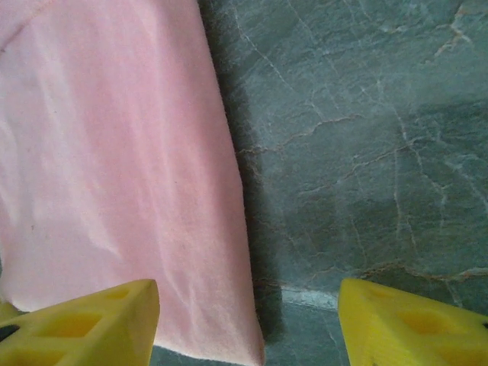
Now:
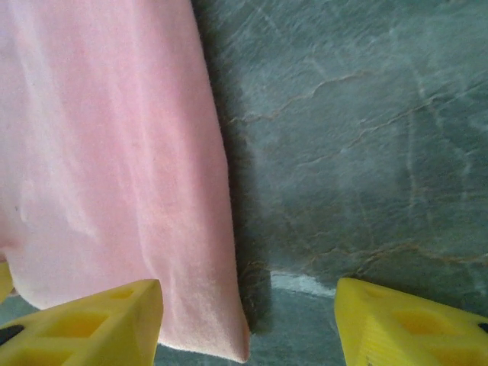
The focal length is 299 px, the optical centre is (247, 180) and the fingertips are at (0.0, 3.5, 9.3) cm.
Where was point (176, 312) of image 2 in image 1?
[197, 322]
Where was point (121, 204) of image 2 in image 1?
[142, 223]
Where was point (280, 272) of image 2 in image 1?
[284, 287]
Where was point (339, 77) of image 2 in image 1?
[335, 119]
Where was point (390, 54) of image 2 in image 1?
[377, 102]
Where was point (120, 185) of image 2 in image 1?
[141, 205]
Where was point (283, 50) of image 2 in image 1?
[286, 93]
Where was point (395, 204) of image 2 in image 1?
[384, 229]
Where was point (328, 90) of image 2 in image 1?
[325, 129]
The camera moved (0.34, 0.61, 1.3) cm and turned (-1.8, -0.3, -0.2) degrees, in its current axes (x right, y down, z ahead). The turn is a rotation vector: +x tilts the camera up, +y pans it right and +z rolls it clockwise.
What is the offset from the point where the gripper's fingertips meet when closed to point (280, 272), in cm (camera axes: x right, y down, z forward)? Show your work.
Same point in image 1: (284, 287)
Lens distortion: small
Without the rotation = (284, 287) rotated by (1.8, 0.3, 0.2) degrees = (285, 277)
Shift in x = 285 − 280 = 5 px, too small to triangulate
Depth by eye ≈ 10.5 cm
Right of the camera = (x − centre x) × depth / focal length = (280 − 247) × 10.5 / 299 = 1.2 cm
Down from the camera = (y − centre y) × depth / focal length = (272 − 180) × 10.5 / 299 = 3.2 cm
From the fingertips = (right, down, depth) − fingertips = (1.2, 3.2, 10.5) − (0.0, 3.5, 9.3) = (1.2, -0.3, 1.2) cm
Between the fingers? maybe
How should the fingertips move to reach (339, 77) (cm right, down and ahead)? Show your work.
Same point in image 1: (335, 119)
Lens distortion: small
Without the rotation = (335, 119) rotated by (1.8, 0.3, 0.2) degrees = (338, 109)
Shift in y = 109 − 77 = 32 px
Pixels from centre = 109 − 180 = -71 px
Depth = (focal length × move down − pixels from centre × move ahead) / shift = (299 × 0.61 − (-71) × 1.3) / 32 = (182.39 − (-92.3)) / 32 = 274.69 / 32 = 8.6 cm
Right of the camera = (x − centre x) × depth / focal length = (339 − 247) × 8.6 / 299 = 2.6 cm
Down from the camera = (y − centre y) × depth / focal length = (77 − 180) × 8.6 / 299 = -3.0 cm
From the fingertips = (right, down, depth) − fingertips = (2.6, -3.0, 8.6) − (0.0, 3.5, 9.3) = (2.6, -6.5, -0.7) cm
Between the fingers? no
